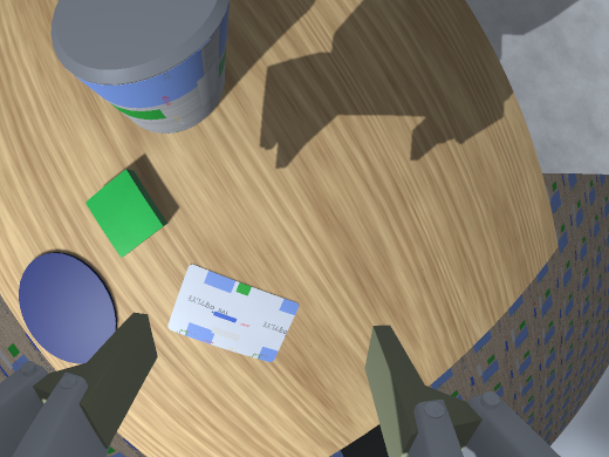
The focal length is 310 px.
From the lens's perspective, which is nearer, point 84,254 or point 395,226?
point 84,254

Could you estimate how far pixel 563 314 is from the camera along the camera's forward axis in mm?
1692

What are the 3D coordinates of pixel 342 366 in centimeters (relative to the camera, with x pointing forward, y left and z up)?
(24.4, -3.3, -11.7)

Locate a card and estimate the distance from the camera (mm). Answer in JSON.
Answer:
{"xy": [231, 314], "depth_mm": 212}

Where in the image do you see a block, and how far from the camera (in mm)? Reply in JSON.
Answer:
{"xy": [125, 212], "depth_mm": 169}

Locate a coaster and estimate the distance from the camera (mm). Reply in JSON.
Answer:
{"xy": [67, 306], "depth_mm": 175}

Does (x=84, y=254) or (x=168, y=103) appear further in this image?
(x=84, y=254)

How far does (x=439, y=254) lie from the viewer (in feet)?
0.84

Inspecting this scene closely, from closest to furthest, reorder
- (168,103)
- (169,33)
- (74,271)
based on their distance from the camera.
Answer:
(169,33), (168,103), (74,271)

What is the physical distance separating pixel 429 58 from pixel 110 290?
0.32m

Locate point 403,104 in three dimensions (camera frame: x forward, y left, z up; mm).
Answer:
(229, -81, 101)

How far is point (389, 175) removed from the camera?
23.2 centimetres

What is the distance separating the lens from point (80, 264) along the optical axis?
0.18 metres

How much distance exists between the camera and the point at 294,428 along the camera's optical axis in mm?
241

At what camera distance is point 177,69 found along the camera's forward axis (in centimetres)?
9.4

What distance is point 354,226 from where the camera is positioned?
23.0 centimetres

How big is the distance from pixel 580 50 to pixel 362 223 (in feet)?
1.58

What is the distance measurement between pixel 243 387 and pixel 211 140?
0.19m

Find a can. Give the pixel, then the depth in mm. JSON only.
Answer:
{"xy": [148, 33], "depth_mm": 82}

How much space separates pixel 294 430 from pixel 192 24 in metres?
0.30

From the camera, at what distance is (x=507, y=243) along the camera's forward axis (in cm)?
28.1
